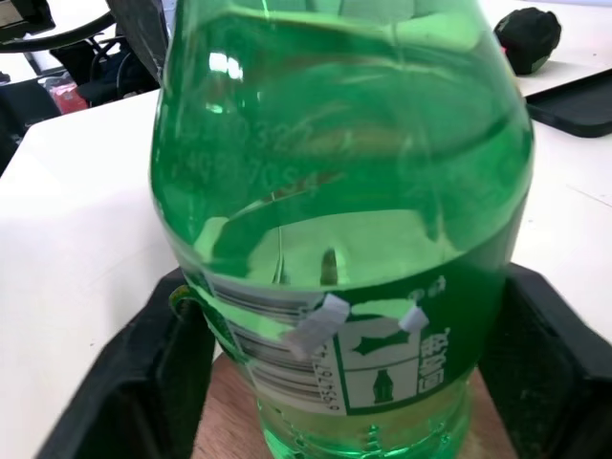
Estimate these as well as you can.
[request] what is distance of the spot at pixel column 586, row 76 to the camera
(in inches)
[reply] 12.8 inches
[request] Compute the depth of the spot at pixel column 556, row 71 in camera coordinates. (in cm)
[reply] 34.5 centimetres
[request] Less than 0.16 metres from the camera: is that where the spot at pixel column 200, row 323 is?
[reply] yes
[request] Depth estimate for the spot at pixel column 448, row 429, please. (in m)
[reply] 0.083 metres
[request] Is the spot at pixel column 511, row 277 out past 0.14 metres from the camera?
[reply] no
